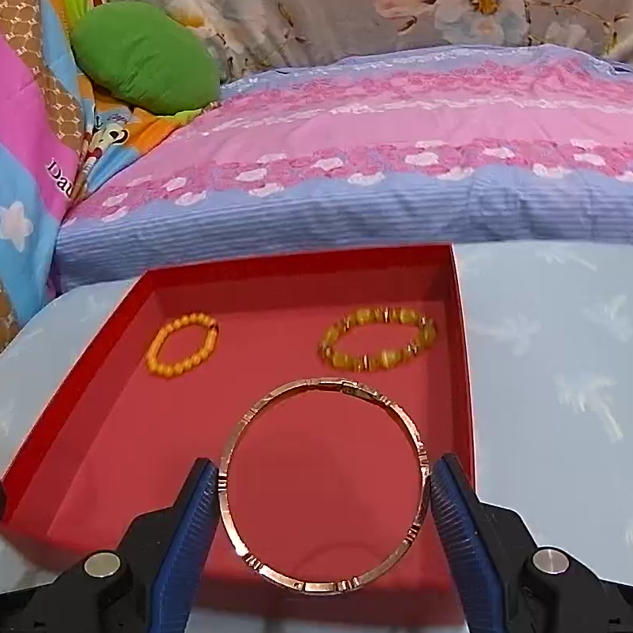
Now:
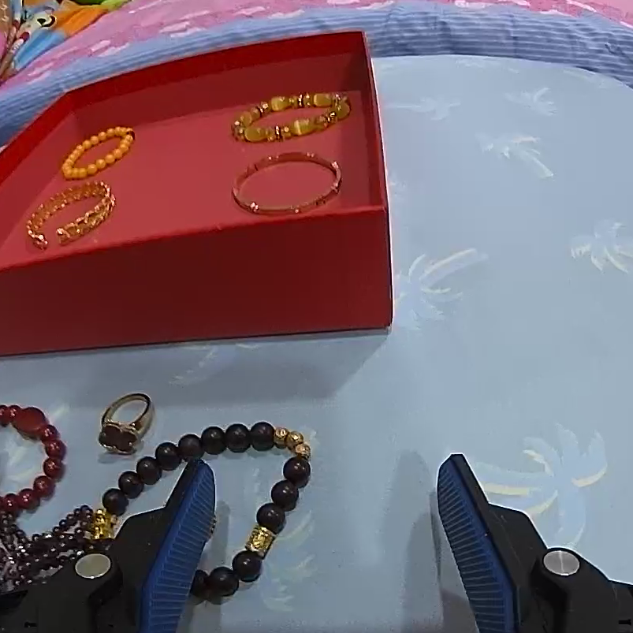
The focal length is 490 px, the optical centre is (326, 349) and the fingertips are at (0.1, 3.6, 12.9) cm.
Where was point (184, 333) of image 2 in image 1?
[285, 610]
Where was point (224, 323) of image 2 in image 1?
[320, 604]
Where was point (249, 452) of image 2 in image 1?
out of view
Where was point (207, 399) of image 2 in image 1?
out of view
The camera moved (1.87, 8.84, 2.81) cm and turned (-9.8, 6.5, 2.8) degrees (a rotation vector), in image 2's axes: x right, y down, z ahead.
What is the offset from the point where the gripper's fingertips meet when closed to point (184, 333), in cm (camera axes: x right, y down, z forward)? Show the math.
Same point in image 1: (285, 610)
Lens distortion: too large to triangulate
Depth by eye ≈ 17.5 cm
Right of the camera = (x - centre x) * depth / focal length = (184 - 326) * 17.5 / 490 = -5.1 cm
Down from the camera = (y - centre y) * depth / focal length = (333 - 349) * 17.5 / 490 = -0.6 cm
Offset = (right, down, depth) - fingertips = (-5.1, -0.6, 17.5) - (0.1, 3.6, 12.9) = (-5.2, -4.2, 4.6) cm
Between the fingers? no
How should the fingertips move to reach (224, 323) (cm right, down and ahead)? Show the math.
Same point in image 1: (320, 604)
Lens distortion: too large to triangulate
Depth by eye ≈ 17.0 cm
Right of the camera = (x - centre x) * depth / focal length = (224 - 326) * 17.0 / 490 = -3.5 cm
Down from the camera = (y - centre y) * depth / focal length = (323 - 349) * 17.0 / 490 = -0.9 cm
Offset = (right, down, depth) - fingertips = (-3.5, -0.9, 17.0) - (0.1, 3.6, 12.9) = (-3.6, -4.5, 4.1) cm
Between the fingers? no
